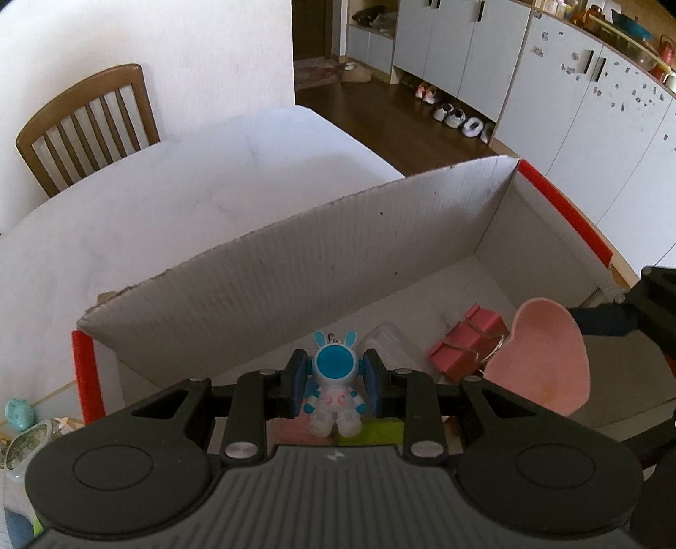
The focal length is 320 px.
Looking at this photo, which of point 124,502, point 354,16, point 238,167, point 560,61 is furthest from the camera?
point 354,16

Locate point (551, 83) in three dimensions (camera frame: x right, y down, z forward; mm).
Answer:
(1123, -1024, 1097)

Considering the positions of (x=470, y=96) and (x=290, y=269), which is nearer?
(x=290, y=269)

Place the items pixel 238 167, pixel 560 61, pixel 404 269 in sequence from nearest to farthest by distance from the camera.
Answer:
pixel 404 269 < pixel 238 167 < pixel 560 61

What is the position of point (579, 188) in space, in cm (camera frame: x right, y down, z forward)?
(133.0, -50.2, 127.6)

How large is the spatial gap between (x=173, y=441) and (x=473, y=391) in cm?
8.4

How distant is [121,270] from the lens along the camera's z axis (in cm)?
25.8

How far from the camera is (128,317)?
0.405 feet

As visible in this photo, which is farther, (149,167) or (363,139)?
(363,139)

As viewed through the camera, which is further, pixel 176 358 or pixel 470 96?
pixel 470 96

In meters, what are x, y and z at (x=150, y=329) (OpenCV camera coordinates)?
(-0.091, 0.024, 0.137)

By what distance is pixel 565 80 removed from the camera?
40.00 inches

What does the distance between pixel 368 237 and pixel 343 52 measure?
2993mm

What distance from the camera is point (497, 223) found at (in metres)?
0.231

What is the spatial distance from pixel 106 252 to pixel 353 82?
98.72 inches

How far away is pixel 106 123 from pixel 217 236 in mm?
916

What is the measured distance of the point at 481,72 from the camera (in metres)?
1.443

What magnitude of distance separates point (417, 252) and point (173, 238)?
0.226m

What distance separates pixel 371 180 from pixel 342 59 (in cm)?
278.4

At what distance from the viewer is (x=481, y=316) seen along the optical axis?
0.652 ft

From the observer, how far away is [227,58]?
2.729 ft

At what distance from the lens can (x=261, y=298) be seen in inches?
6.67

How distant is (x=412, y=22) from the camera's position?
1.594 metres
